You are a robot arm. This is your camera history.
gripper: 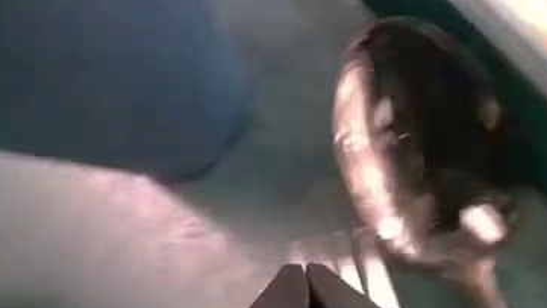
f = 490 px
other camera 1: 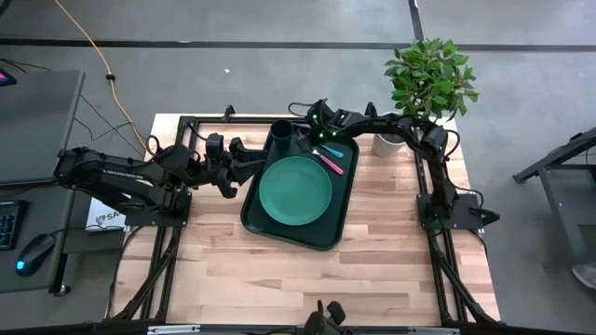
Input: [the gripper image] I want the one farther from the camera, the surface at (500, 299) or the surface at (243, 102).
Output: The surface at (243, 102).
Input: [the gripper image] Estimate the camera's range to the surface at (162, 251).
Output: 171 mm.
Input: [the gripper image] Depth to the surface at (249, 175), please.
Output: 169 mm.
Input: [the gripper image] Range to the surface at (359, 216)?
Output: 148 mm.
